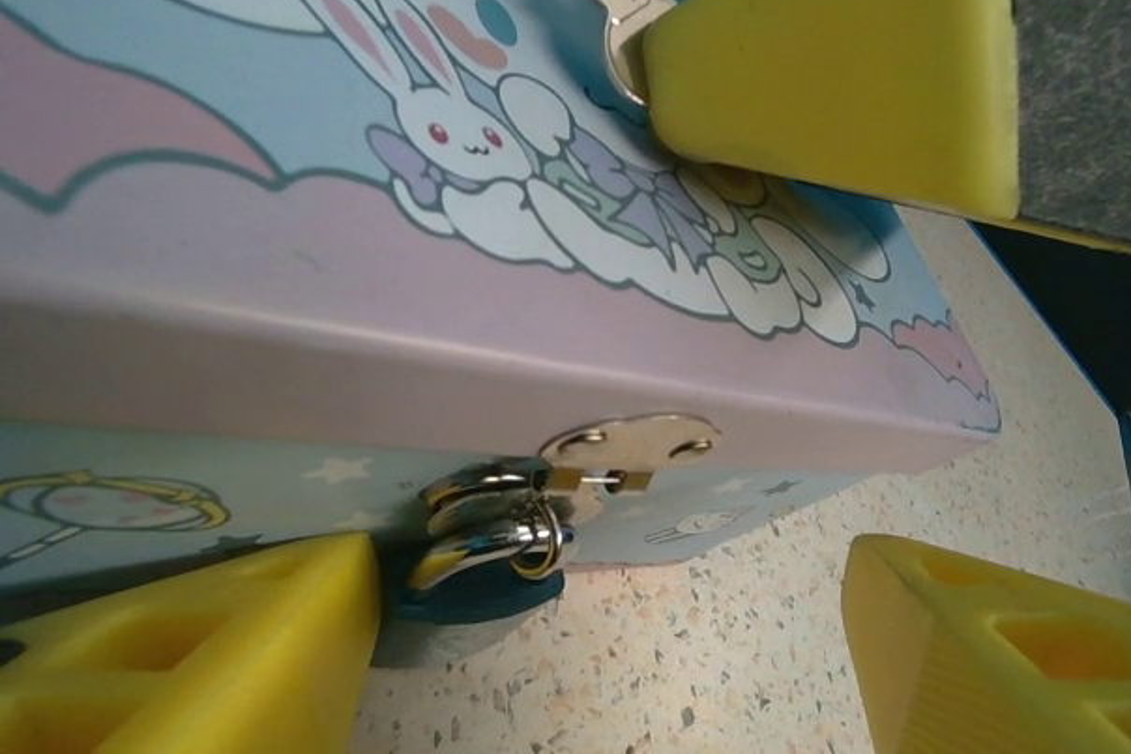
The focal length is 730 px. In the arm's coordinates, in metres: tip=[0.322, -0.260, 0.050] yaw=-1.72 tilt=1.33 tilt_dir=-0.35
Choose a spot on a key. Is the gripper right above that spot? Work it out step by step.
Key: at (630, 0)
Where the gripper would land: (462, 646)
Offset right in the picture: about -0.035 m, ignoring height (the point only appears right of the landing spot because of the viewpoint)
Offset up in the picture: about 0.041 m
Picture right, in the arm's axes = (cos(yaw), sin(yaw)) = (cos(-1.72), sin(-1.72)) = (-0.149, -0.989)
Picture up, in the arm's axes = (-sin(yaw), cos(yaw)) = (0.989, -0.149)
Move = offset right * picture right + offset up * picture up = -0.035 * (-0.149, -0.989) + 0.041 * (0.989, -0.149) = (0.046, 0.029) m
New position = tip + move = (0.322, -0.260) + (0.046, 0.029) = (0.368, -0.231) m
Distance to move = sqrt(0.046^2 + 0.029^2) = 0.054 m
Lined up (within 0.02 m)? 0.054 >= 0.02, so no
